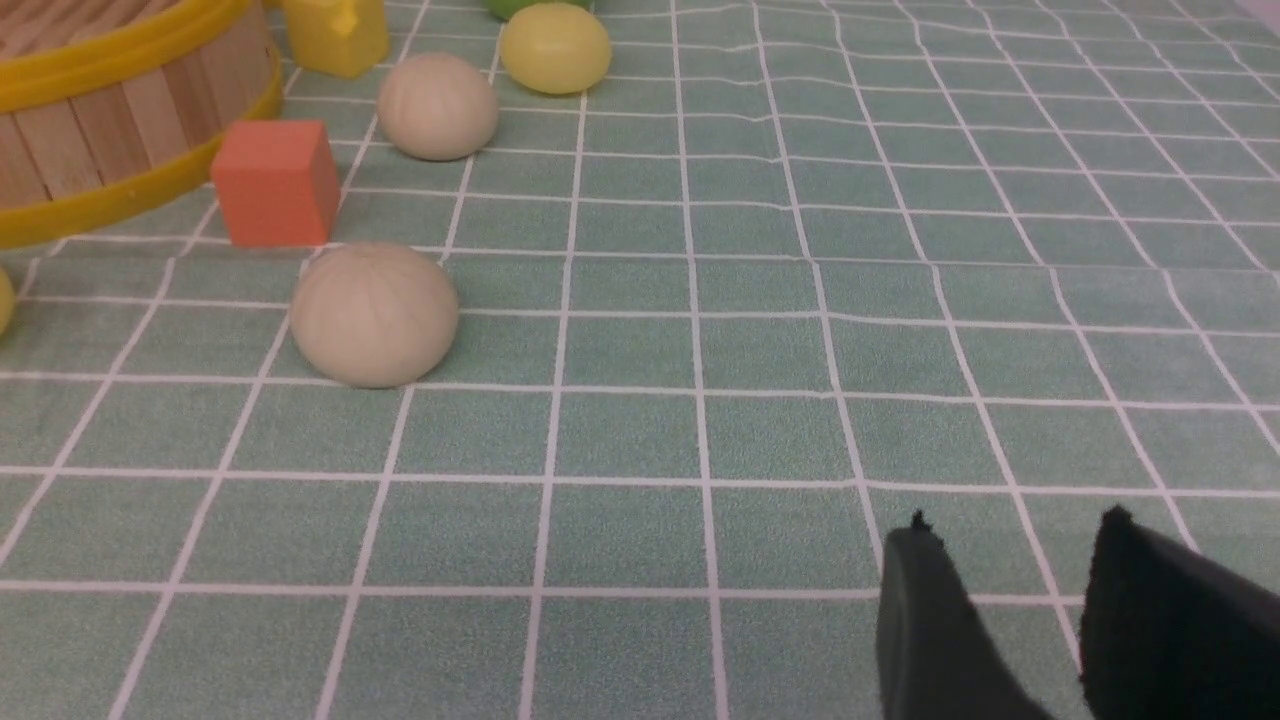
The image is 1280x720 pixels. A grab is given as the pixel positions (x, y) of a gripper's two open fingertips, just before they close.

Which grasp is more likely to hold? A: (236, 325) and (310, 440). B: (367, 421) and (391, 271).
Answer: B

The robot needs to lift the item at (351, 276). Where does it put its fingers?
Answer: [[238, 343], [513, 336]]

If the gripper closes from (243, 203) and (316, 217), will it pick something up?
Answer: No

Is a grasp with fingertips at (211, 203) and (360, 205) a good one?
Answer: Yes

